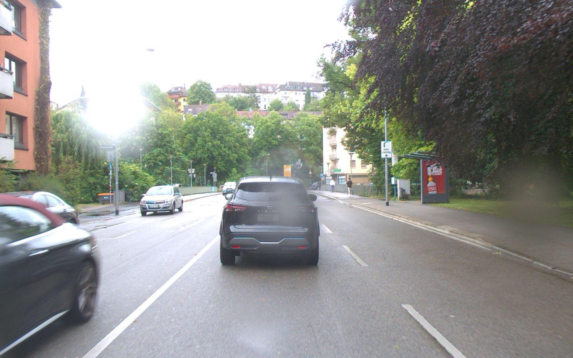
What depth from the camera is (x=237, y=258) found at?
8523mm

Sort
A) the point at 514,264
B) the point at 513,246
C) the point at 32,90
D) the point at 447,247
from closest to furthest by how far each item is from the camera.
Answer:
the point at 514,264 < the point at 513,246 < the point at 447,247 < the point at 32,90

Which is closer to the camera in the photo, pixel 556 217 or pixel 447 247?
pixel 447 247

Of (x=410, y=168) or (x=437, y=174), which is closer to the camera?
(x=437, y=174)

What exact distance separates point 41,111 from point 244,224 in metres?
23.5

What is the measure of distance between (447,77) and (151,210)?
53.8ft

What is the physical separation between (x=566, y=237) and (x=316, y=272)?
22.1 ft

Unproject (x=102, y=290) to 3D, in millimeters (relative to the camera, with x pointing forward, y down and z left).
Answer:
(6025, 1269, 2186)

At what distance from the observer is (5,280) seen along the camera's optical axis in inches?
159

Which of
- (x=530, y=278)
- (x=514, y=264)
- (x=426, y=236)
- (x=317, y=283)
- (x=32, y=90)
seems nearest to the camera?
(x=317, y=283)

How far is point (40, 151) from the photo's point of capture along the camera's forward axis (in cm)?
2748

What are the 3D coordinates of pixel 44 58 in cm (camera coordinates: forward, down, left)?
(2835, -640, 1355)

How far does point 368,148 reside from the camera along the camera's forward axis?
142 ft

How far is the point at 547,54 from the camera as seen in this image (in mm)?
9878

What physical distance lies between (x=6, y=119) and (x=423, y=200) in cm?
2162

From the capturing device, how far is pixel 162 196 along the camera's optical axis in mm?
26662

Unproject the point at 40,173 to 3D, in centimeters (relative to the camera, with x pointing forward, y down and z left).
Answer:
(2786, -31, 1354)

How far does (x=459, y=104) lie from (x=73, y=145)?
33.3 m

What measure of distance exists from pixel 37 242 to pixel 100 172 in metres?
38.3

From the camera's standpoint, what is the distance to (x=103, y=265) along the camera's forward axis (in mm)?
6088

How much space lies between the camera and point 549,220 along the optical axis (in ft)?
49.7

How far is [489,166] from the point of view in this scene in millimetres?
29274

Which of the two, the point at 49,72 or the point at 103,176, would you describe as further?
the point at 103,176
